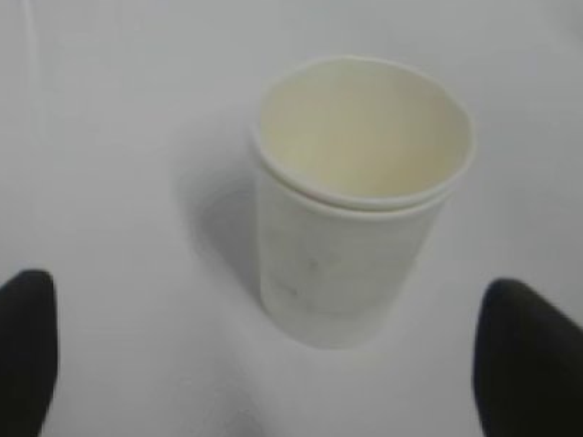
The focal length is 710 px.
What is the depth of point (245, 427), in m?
0.228
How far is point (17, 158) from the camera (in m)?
0.317
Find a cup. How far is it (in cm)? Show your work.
Pixel: (364, 145)
Edge pixels: (268, 311), (402, 66)
Size in pixels = √((402 - 268)² + (311 - 66)²) = 279 px
Actual size ≈ 10.0 cm
Depth = focal length × actual size / size in pixels = 710 × 10.0 / 279 = 25.4 cm
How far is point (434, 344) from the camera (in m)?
0.258
